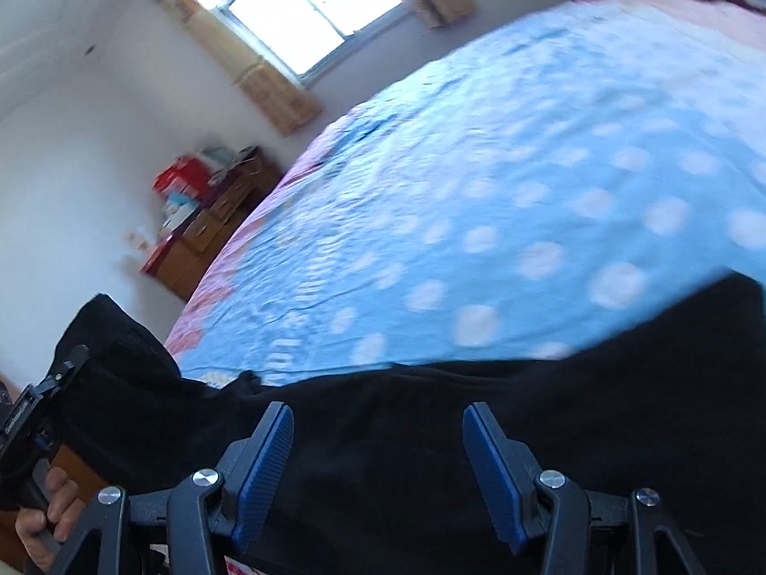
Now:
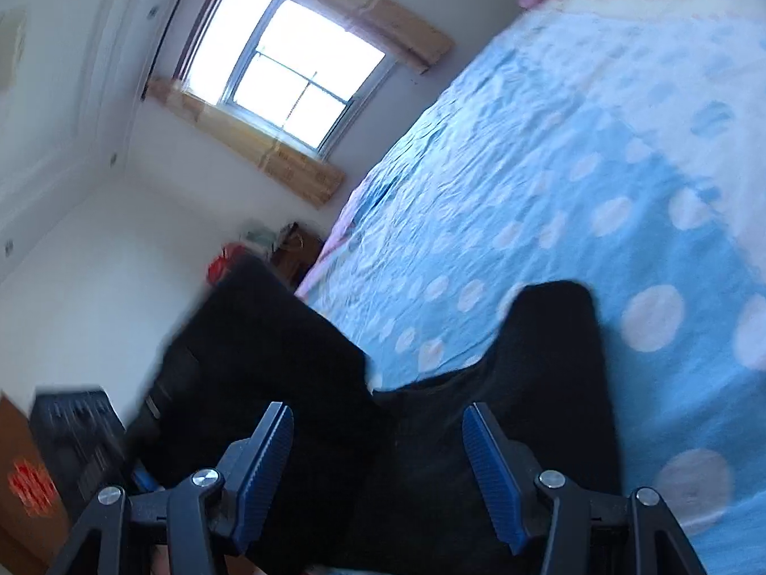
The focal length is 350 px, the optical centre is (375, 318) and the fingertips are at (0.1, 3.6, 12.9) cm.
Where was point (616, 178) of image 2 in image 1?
[748, 191]
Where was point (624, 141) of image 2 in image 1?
[748, 157]
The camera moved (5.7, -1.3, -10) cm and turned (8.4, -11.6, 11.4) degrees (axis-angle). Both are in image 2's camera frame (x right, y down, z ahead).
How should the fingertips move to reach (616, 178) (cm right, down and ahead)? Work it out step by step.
Match in image 1: (748, 191)
Lens distortion: too large to triangulate
Estimated depth ≈ 16.8 cm
Right of the camera ≈ 15.2 cm
Down from the camera ≈ -8.8 cm
Offset = (right, down, depth) - fingertips = (15.2, -8.8, 16.8) - (0.1, 3.6, 12.9) = (15.1, -12.4, 3.9) cm
Between the fingers? no
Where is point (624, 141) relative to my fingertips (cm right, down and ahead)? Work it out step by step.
Match in image 1: (748, 157)
Lens distortion: too large to triangulate
Estimated depth ≈ 17.2 cm
Right of the camera ≈ 17.1 cm
Down from the camera ≈ -12.1 cm
Offset = (right, down, depth) - fingertips = (17.1, -12.1, 17.2) - (0.1, 3.6, 12.9) = (17.0, -15.7, 4.3) cm
Between the fingers? no
